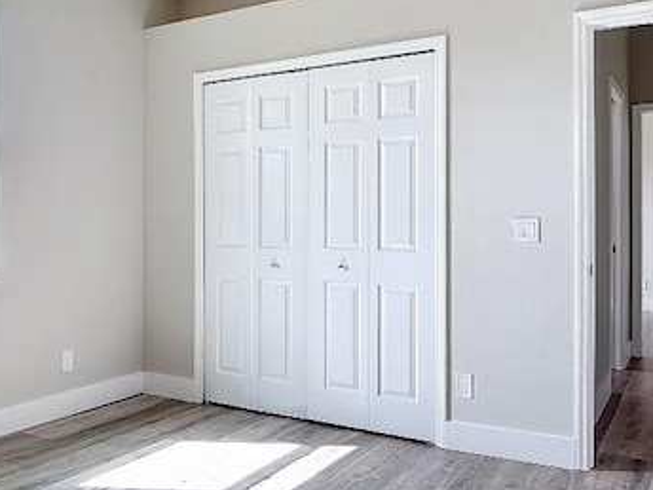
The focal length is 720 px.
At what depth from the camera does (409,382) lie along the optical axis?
3.89 m

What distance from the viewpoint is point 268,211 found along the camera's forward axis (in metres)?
4.28

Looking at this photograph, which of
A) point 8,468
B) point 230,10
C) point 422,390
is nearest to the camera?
point 8,468

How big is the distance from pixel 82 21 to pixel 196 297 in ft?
6.06

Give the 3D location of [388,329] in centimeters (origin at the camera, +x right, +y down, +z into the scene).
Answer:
(32, 45, 394)

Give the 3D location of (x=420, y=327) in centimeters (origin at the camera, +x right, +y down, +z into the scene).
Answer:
(47, 42, 385)

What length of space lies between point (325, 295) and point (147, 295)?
4.35ft

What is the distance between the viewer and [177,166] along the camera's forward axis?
459 cm

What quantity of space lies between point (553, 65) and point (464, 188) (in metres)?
0.71

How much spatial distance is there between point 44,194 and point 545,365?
2.77 meters

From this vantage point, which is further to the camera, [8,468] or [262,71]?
[262,71]

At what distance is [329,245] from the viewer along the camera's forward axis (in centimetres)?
408

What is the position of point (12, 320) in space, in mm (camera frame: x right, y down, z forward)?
(-1710, 412, 3755)

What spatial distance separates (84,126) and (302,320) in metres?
1.75

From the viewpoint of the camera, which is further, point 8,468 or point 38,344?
point 38,344

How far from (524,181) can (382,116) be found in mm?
807

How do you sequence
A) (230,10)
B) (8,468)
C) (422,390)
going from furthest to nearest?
(230,10) → (422,390) → (8,468)

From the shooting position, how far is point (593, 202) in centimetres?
361

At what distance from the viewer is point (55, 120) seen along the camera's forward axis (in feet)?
13.0

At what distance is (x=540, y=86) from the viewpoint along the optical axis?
3.52 meters

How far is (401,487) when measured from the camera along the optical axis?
3.26 metres

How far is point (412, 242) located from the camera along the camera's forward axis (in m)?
3.84

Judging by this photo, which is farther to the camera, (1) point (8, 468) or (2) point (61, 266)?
(2) point (61, 266)
